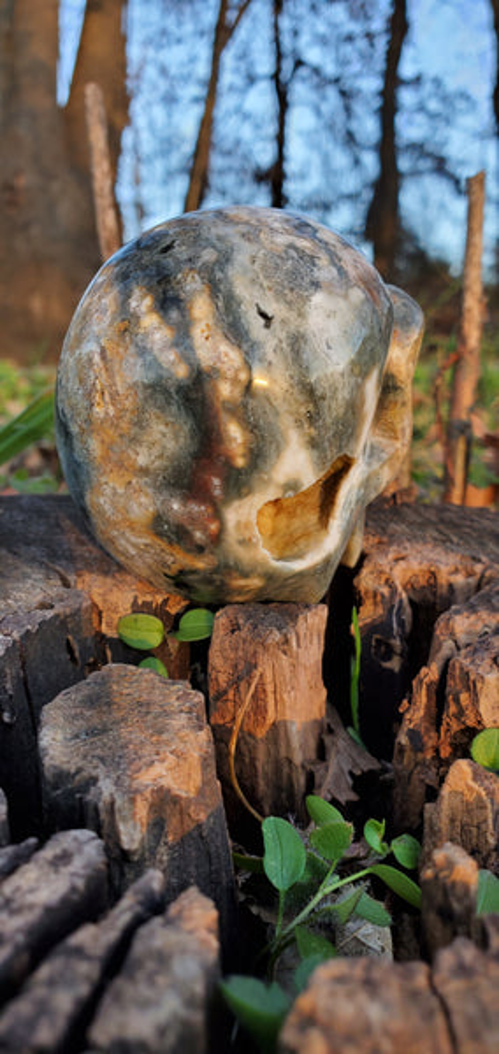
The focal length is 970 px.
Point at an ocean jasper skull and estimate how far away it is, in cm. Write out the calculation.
Location: (236, 404)
Edges: (197, 598), (274, 211)
Size in the image = √((274 − 197)² + (598 − 211)²) = 395 px
Real size ≈ 8.1 cm
Distance from the camera = focal length × real size / size in the image = 970 × 8.1 / 395 = 19.9 cm
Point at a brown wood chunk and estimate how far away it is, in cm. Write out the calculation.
Location: (139, 777)
Edges: (81, 682), (225, 916)
Size in the image = √((225 − 81)² + (916 − 682)²) = 275 px
Real size ≈ 4.7 cm
Distance from the camera = focal length × real size / size in the image = 970 × 4.7 / 275 = 16.6 cm
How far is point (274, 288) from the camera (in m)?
0.19
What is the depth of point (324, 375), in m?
0.20
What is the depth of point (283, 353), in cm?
19.4
